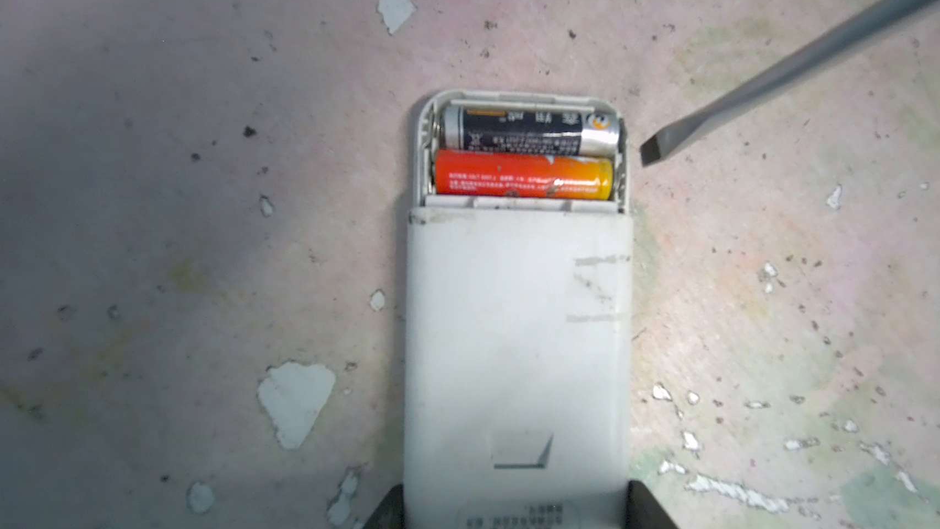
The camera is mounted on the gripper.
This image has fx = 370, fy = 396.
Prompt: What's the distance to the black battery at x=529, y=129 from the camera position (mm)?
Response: I'd estimate 93mm.

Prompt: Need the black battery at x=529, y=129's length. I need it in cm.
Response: About 4.8cm.

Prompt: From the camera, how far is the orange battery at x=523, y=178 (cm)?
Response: Estimated at 8.8cm.

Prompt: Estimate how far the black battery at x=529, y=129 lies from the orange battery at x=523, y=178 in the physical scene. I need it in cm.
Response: ~1.4cm

